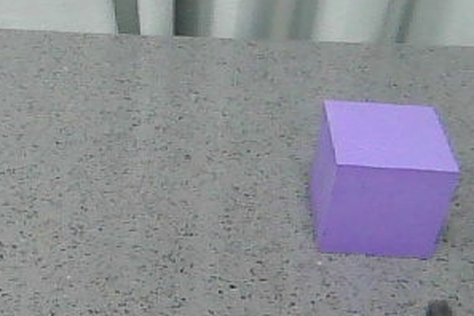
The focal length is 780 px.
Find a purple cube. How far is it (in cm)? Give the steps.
Pixel: (388, 171)
Edge pixels: (380, 255), (390, 103)
Size in pixels = √((390 − 380)² + (255 − 103)²) = 152 px
True size ≈ 8.3 cm
Depth = focal length × true size / size in pixels = 780 × 8.3 / 152 = 42.6 cm
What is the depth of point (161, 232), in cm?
43.0
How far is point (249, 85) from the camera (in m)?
0.56
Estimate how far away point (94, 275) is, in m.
0.40
